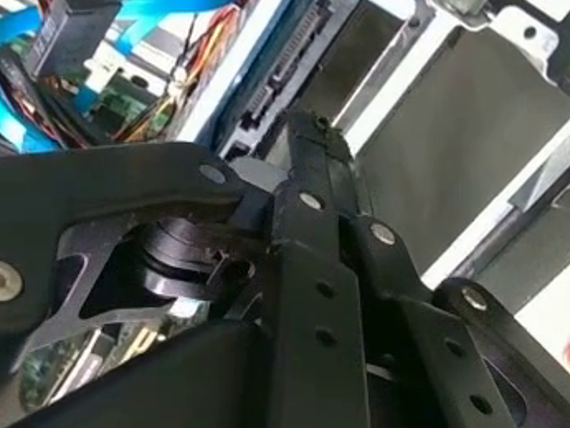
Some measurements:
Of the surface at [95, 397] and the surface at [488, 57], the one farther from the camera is the surface at [488, 57].
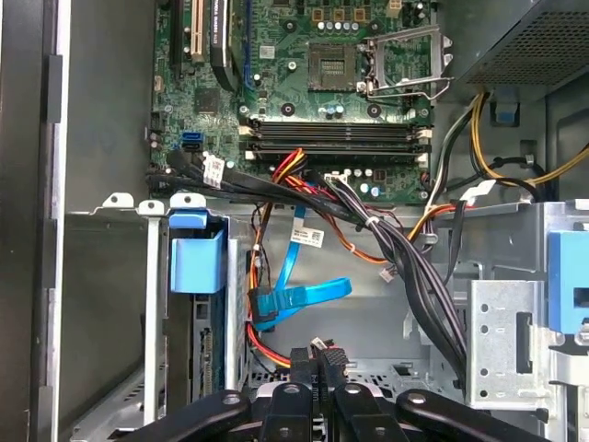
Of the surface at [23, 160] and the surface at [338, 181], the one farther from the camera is the surface at [338, 181].
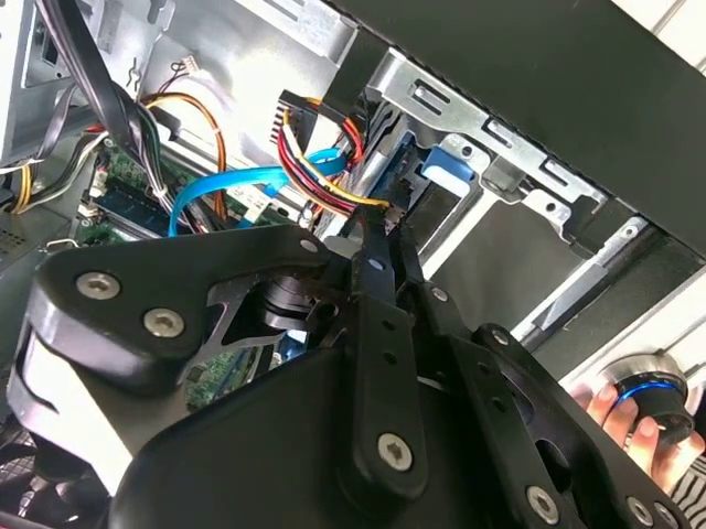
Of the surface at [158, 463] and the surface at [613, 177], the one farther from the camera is the surface at [613, 177].
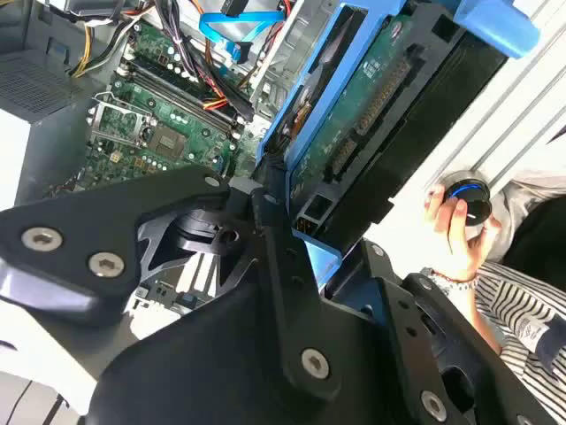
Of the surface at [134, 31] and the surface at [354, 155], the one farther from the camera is the surface at [134, 31].
